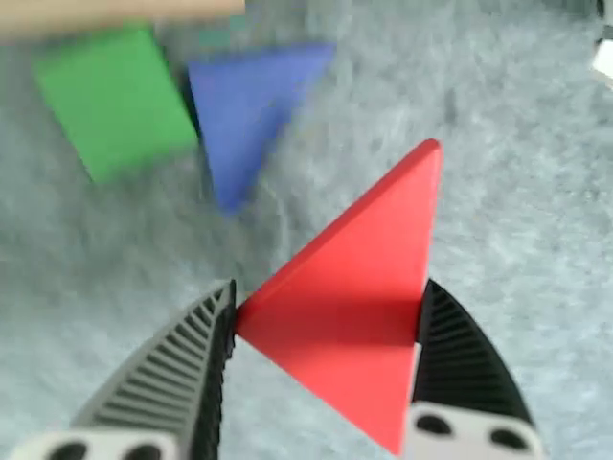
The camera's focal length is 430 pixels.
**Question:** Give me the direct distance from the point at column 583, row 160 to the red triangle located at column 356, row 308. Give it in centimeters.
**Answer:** 11.8

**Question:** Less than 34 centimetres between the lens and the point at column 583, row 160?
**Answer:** yes

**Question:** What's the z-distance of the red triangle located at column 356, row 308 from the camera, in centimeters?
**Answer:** 11.8

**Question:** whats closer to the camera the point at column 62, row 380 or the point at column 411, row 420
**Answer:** point at column 411, row 420

